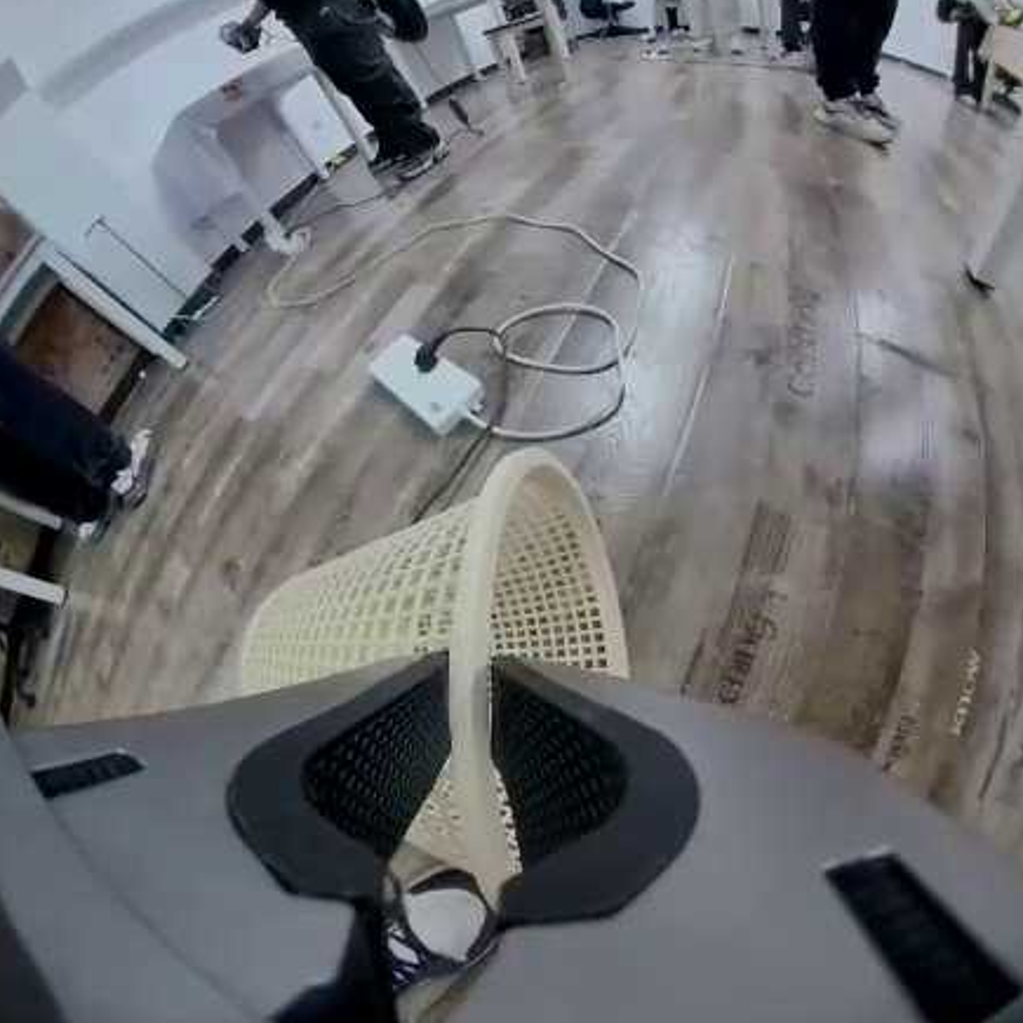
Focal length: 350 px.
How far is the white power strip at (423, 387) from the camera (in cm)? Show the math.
Physical size ~ 9.9 cm
Edge pixels: (406, 408), (448, 357)
Size in the image = sqrt((448 - 406)**2 + (408 - 357)**2) = 66 px
Distance = focal length * physical size / size in the image = 350 * 9.9 / 66 = 52.5 cm
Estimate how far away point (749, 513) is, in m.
0.301
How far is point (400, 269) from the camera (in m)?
0.755
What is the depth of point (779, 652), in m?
0.241
